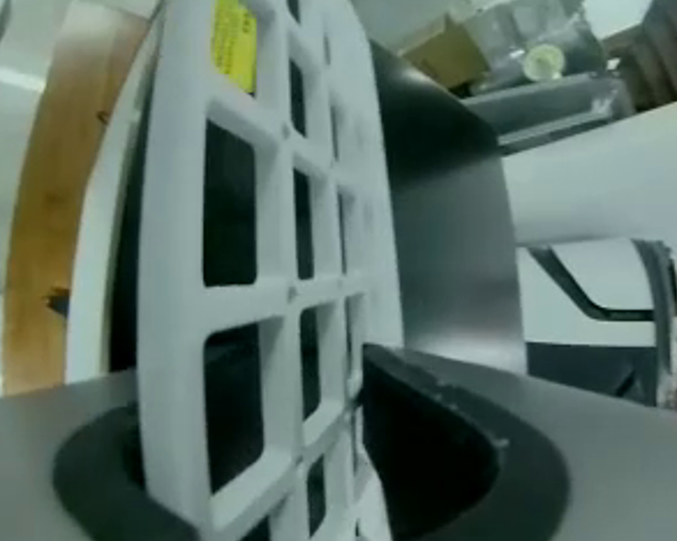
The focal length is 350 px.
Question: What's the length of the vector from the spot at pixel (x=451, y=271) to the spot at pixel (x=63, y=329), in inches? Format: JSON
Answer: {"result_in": 22.0}

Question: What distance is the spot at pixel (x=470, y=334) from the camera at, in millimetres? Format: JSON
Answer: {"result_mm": 259}

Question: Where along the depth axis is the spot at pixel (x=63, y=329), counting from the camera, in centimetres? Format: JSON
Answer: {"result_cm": 46.6}

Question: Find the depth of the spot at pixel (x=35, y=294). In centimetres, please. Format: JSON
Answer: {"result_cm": 43.7}

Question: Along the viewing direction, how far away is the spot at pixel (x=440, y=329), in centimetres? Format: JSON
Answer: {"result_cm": 23.2}

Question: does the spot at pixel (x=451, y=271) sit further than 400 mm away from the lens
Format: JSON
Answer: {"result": false}

